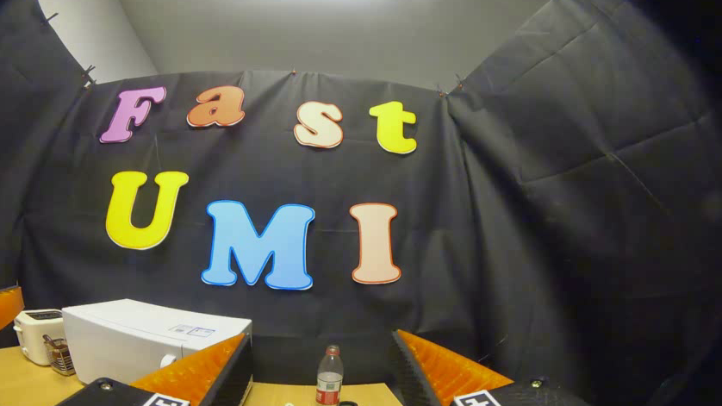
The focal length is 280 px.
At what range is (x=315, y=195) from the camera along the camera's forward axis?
89.7 centimetres

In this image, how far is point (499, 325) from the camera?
697mm

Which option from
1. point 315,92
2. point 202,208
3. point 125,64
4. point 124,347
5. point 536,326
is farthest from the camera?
point 125,64

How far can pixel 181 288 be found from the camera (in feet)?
2.184

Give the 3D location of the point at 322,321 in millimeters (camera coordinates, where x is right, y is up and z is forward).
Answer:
(-106, -406, 758)

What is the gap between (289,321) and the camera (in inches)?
28.82

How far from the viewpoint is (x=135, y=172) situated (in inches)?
28.57

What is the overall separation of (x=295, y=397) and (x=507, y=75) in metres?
1.328

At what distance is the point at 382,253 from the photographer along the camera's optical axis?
0.879 m

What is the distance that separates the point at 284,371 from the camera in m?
0.666

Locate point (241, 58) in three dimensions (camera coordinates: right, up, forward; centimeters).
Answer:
(-105.8, 160.1, 212.8)

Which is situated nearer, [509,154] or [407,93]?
[509,154]

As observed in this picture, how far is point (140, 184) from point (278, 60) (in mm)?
2096

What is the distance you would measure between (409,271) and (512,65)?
0.906m

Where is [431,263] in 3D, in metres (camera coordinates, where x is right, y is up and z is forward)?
(0.242, -0.225, 0.894)

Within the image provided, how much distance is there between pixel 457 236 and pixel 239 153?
0.822m

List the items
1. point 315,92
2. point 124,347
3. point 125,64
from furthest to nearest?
point 125,64 > point 315,92 > point 124,347

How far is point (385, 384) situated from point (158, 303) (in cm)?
78.5

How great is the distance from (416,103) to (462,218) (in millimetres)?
614

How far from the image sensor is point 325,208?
0.890m

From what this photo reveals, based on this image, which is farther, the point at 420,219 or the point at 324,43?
the point at 324,43

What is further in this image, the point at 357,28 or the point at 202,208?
the point at 357,28

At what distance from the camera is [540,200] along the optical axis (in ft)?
2.208
